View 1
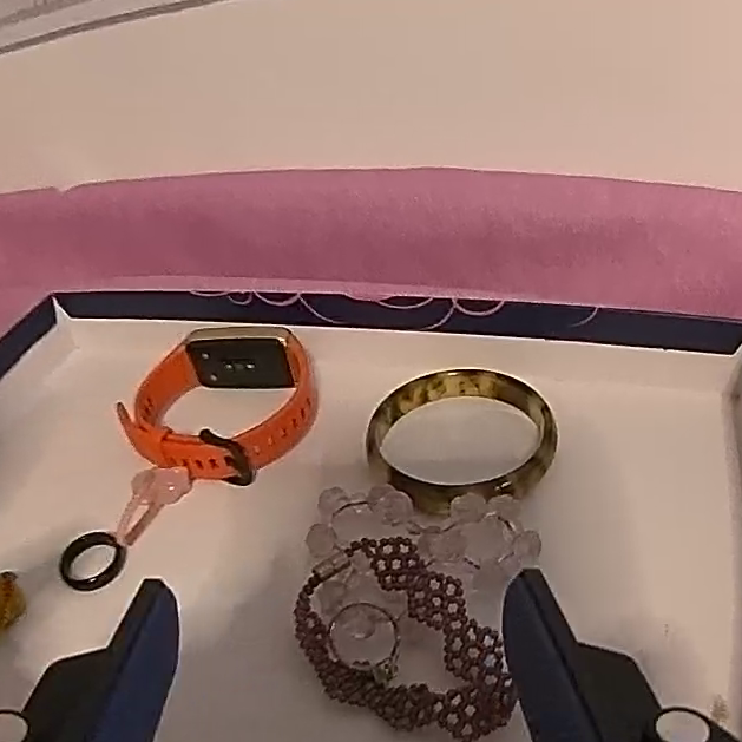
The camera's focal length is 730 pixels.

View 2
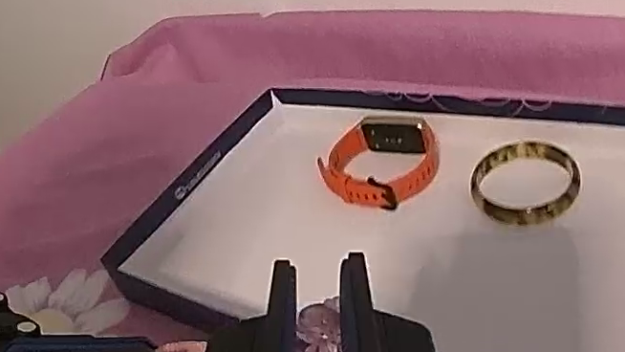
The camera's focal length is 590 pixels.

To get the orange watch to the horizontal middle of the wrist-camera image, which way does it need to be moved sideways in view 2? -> Left.
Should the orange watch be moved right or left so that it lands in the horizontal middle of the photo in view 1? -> Right.
